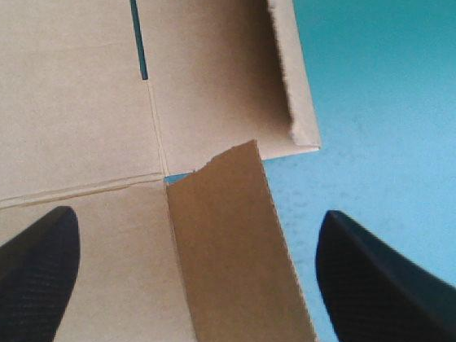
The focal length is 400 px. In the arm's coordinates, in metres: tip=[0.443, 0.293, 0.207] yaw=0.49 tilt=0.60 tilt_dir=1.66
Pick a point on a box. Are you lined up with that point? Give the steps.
Box: pixel (96, 76)
Spot straight below the gripper: (144, 221)
Gap right in the picture ≈ -0.032 m
Gap up in the picture ≈ 0.083 m
Picture right, in the arm's axes = (cos(yaw), sin(yaw)) = (cos(0.49), sin(0.49)) = (0.882, 0.471)
Picture up, in the arm's axes = (-sin(yaw), cos(yaw)) = (-0.471, 0.882)
Move = gap right × picture right + gap up × picture up = -0.032 × (0.882, 0.471) + 0.083 × (-0.471, 0.882) = (-0.067, 0.058) m
Target = tip + move = (0.443, 0.293) + (-0.067, 0.058) = (0.376, 0.351) m
Length of the move = √((-0.067)² + 0.058²) = 0.089 m
Lined up (within 0.02 m)? 0.089 ≥ 0.02, so no
